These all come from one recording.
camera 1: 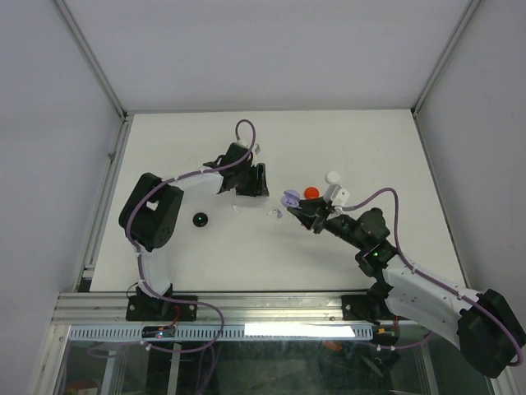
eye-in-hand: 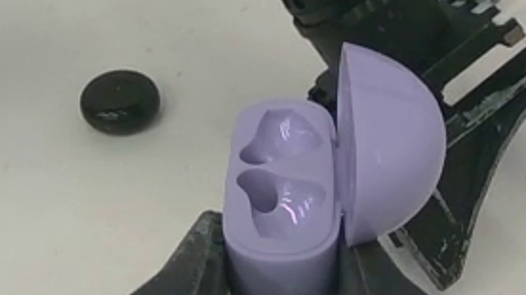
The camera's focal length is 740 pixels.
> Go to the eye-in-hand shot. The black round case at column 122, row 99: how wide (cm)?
4.8
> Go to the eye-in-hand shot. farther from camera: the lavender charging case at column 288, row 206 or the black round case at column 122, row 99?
black round case
